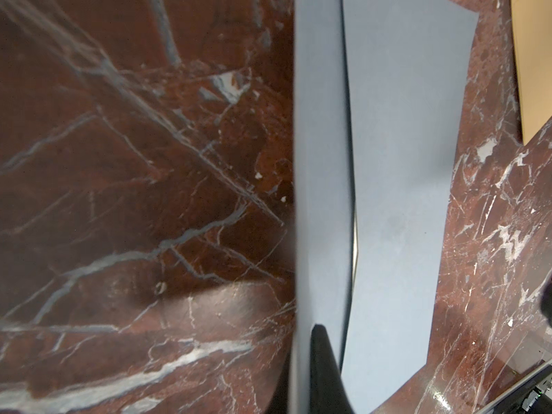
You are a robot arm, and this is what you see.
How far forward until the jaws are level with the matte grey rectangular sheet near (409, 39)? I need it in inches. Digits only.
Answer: 2.8
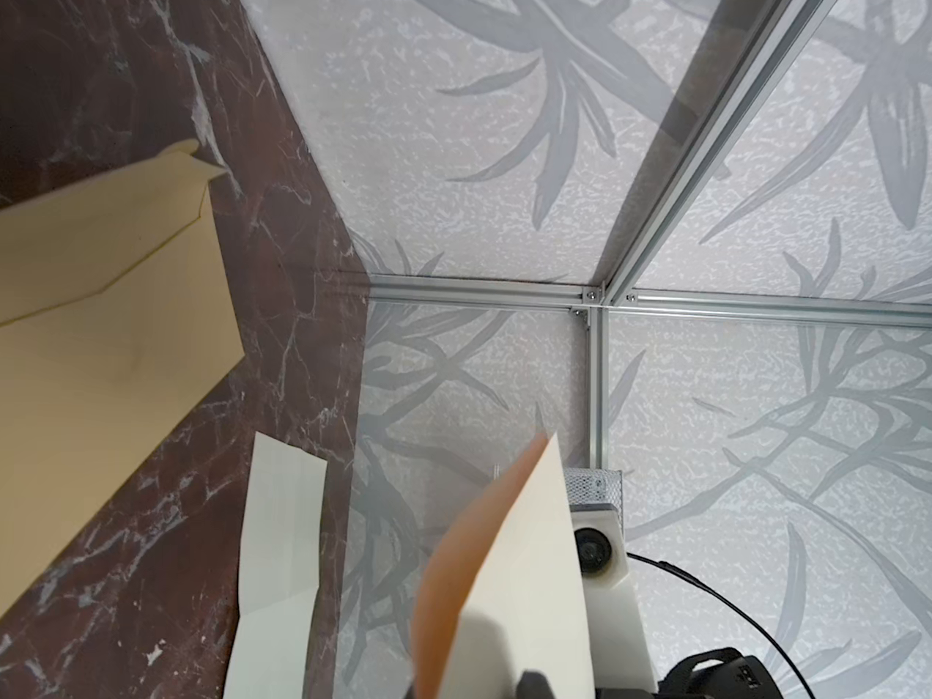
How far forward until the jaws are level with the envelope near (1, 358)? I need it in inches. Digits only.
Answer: 4.3
